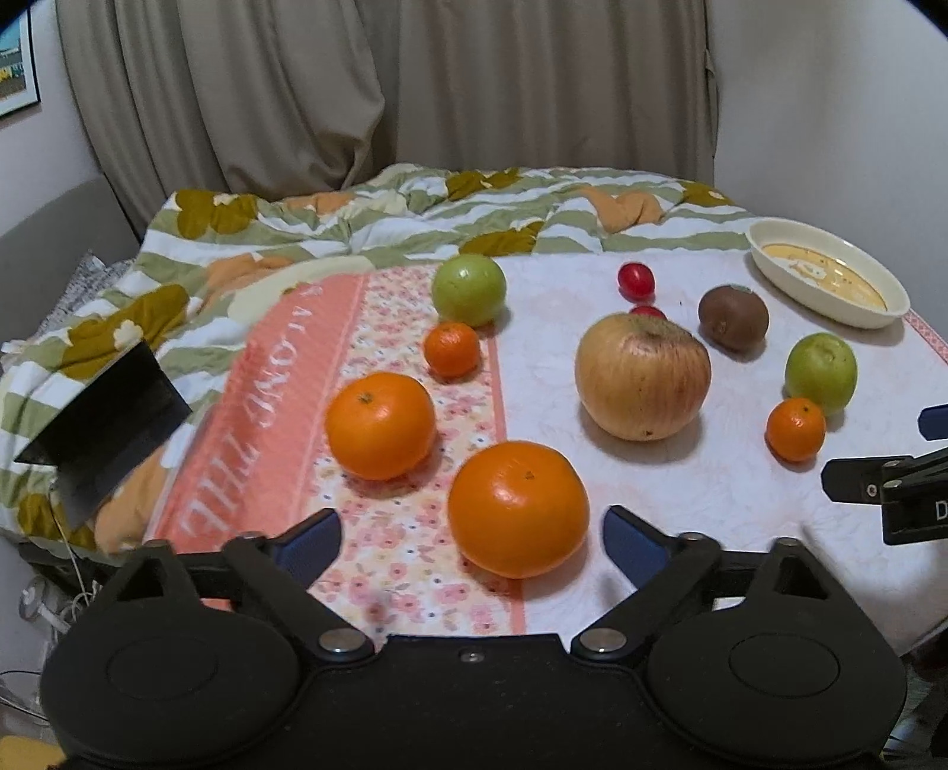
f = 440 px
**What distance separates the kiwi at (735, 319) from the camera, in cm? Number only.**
26.0

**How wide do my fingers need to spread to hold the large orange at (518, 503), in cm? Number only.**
5.5

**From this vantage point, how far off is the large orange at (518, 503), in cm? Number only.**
16.3

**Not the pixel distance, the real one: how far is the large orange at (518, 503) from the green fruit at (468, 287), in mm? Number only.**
178

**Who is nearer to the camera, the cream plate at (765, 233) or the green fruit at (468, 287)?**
green fruit

